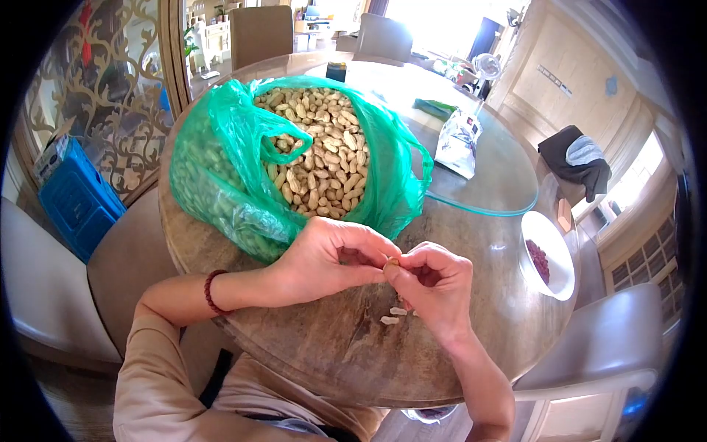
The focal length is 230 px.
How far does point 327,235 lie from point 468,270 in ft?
0.443

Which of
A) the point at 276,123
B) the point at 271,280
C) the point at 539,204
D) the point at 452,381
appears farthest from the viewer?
the point at 539,204

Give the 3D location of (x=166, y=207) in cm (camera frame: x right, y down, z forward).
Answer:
(-31.8, -3.4, 30.4)

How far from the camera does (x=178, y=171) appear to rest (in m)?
0.245

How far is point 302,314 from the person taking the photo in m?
0.264

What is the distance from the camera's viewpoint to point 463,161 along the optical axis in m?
0.386

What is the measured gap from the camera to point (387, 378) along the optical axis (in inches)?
9.20

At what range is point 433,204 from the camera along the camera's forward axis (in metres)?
0.409

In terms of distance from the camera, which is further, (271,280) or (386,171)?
(386,171)

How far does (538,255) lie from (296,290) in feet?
1.619

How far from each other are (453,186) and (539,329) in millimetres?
357

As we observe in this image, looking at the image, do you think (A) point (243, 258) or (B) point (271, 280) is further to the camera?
(A) point (243, 258)

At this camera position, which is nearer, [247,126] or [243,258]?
[247,126]

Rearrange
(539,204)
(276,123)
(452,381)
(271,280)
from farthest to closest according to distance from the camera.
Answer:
(539,204)
(452,381)
(276,123)
(271,280)

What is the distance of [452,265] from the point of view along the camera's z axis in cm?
18.9

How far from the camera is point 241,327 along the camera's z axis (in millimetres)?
239

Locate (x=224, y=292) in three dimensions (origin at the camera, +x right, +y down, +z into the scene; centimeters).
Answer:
(-12.0, 6.4, 19.2)

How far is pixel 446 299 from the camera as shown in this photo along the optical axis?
18.6 centimetres

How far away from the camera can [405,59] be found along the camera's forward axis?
1293mm

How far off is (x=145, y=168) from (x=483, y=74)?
2832 millimetres

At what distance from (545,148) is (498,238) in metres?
1.161

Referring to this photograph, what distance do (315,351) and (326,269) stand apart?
0.415 feet

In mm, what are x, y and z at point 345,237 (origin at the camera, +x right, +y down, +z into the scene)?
(-1, 9, 189)
